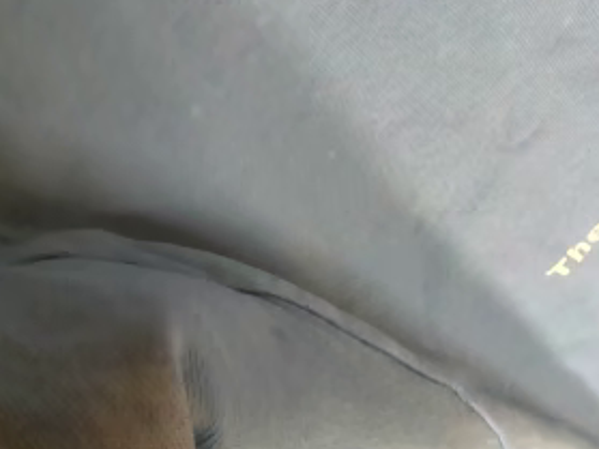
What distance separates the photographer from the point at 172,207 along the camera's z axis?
6.10 inches

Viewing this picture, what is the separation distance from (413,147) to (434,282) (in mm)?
46

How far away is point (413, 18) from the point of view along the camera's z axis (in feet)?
0.50

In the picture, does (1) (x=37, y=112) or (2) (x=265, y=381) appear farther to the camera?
(2) (x=265, y=381)

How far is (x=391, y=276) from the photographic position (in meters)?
0.19

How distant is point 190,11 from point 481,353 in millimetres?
148

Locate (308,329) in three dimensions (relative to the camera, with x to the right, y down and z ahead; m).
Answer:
(0.002, 0.028, 0.188)

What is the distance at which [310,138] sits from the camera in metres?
0.16

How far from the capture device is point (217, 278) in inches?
6.62

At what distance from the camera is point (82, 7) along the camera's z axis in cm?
12.5

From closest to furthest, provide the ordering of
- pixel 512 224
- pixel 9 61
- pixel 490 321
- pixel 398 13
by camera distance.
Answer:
pixel 9 61, pixel 398 13, pixel 512 224, pixel 490 321

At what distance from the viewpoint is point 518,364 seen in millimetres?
241

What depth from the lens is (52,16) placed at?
12.3cm

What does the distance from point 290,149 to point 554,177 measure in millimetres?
80

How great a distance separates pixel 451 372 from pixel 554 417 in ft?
0.21

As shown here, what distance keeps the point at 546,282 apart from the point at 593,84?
6.3 cm

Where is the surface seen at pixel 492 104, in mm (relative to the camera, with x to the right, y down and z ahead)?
(45, -28, 176)

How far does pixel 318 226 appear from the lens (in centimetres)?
17.4

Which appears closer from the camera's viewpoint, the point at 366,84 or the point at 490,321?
the point at 366,84

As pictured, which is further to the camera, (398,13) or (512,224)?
(512,224)

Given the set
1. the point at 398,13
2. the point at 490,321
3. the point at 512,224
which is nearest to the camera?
the point at 398,13

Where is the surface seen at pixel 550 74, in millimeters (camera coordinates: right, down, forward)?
(58, -35, 179)

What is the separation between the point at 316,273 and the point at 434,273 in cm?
3.7
